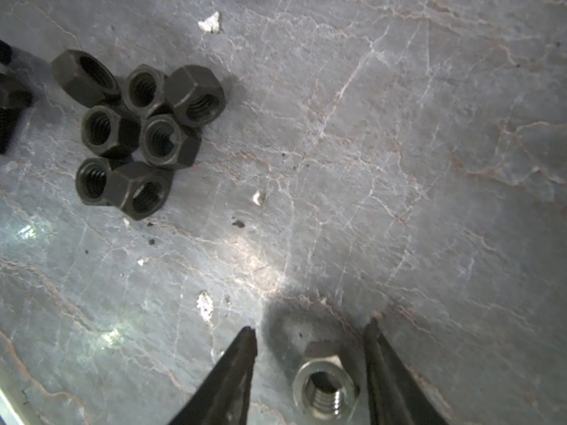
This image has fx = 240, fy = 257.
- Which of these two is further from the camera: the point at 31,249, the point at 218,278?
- The point at 31,249.
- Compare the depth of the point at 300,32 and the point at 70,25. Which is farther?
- The point at 70,25.
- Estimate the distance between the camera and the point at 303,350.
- 10.4 cm.
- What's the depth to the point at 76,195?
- 13.5 cm.
